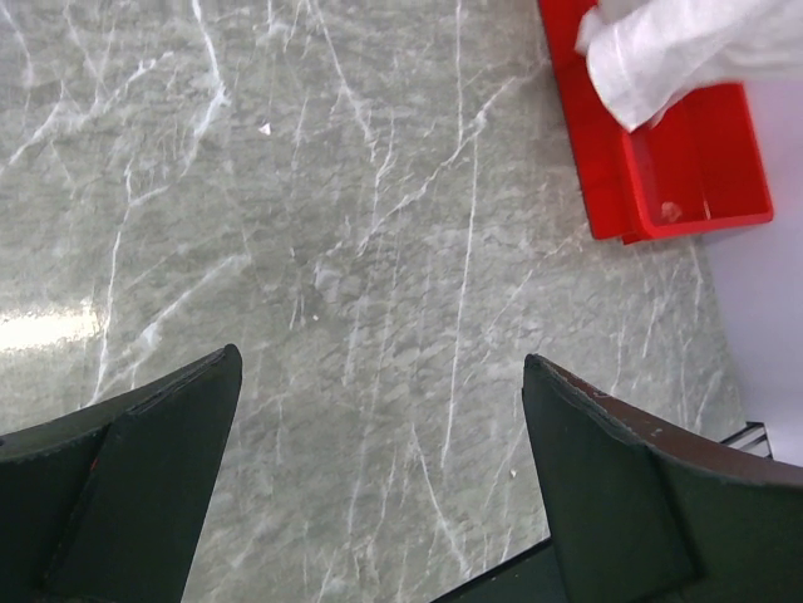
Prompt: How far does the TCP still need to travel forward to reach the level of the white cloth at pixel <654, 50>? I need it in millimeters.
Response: 361 mm.

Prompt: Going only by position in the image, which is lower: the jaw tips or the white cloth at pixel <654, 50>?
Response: The jaw tips.

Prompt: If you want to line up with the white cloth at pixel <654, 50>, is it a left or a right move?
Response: Right.

